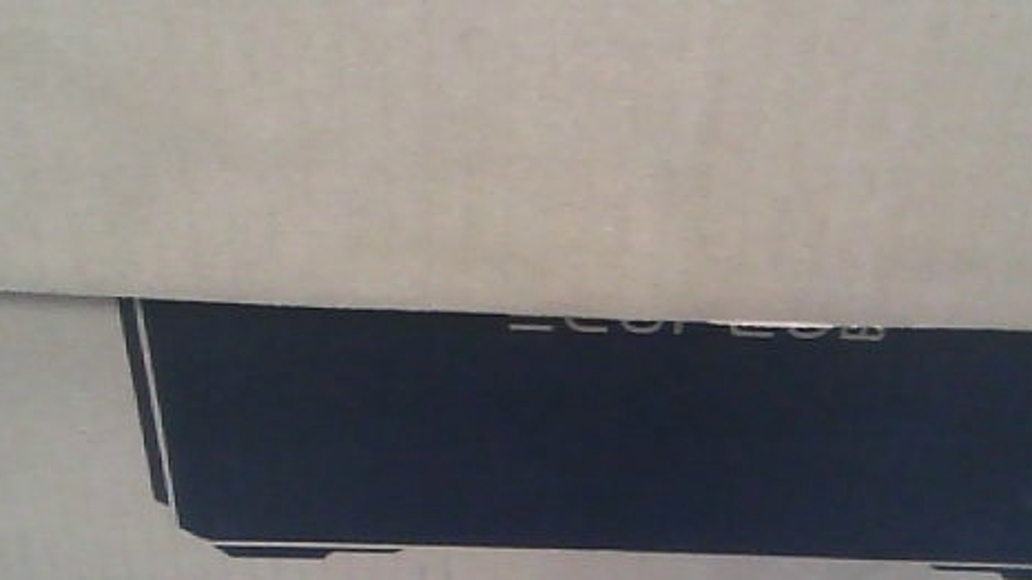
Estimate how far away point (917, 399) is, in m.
0.25
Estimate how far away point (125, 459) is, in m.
0.26
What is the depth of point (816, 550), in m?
0.28
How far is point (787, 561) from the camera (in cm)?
27.7
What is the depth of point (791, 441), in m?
0.26
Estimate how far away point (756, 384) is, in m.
0.25
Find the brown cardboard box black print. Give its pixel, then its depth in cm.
(282, 311), 24.0 cm
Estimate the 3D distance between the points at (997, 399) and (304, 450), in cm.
16.2
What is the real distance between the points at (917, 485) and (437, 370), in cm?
11.9
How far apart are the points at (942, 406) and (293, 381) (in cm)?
15.0
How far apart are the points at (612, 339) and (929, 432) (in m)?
0.08
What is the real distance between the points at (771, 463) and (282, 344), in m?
0.12
